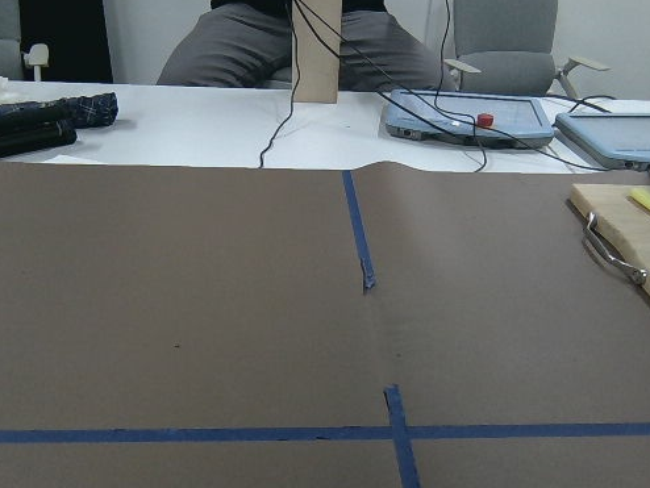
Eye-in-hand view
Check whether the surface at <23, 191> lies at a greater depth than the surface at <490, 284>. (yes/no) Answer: Yes
